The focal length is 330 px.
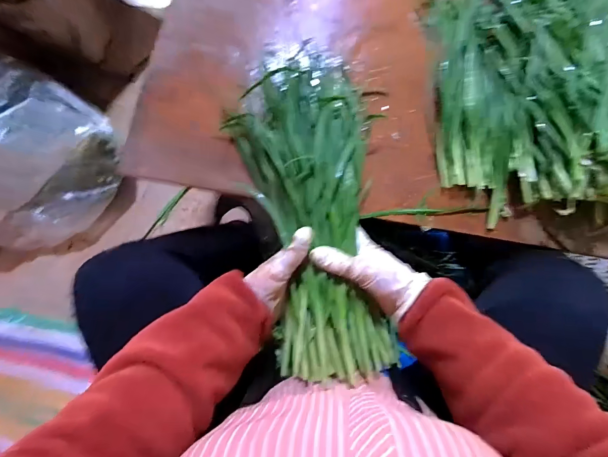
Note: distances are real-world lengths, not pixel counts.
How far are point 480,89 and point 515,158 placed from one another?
112mm

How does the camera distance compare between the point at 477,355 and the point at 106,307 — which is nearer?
the point at 477,355

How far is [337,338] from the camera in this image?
354 millimetres

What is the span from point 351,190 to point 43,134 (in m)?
0.723

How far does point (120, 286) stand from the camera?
39.9cm

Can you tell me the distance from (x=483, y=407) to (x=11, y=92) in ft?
3.145

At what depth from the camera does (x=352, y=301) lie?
1.217ft

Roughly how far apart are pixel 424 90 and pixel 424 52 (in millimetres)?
61

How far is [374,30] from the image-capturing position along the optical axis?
20.10 inches

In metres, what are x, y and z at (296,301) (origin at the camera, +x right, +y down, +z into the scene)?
(-0.008, 0.081, 0.366)

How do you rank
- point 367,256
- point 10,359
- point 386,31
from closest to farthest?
point 367,256 < point 386,31 < point 10,359

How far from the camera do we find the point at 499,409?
0.887ft

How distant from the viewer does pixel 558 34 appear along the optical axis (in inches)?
17.23

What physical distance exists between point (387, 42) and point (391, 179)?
219mm

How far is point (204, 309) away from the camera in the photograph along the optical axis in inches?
12.54

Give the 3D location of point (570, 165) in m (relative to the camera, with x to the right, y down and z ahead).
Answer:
(0.349, -0.083, 0.406)

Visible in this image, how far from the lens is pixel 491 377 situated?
27.9 centimetres

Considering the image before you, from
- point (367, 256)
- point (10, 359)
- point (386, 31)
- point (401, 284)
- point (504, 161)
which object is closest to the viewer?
point (401, 284)

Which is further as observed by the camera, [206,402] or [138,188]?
[138,188]

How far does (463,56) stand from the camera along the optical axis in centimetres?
46.0

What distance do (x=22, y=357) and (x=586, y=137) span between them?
1.135m

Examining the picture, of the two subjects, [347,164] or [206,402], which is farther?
[347,164]

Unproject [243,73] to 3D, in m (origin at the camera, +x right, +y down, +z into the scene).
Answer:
(-0.096, -0.248, 0.515)
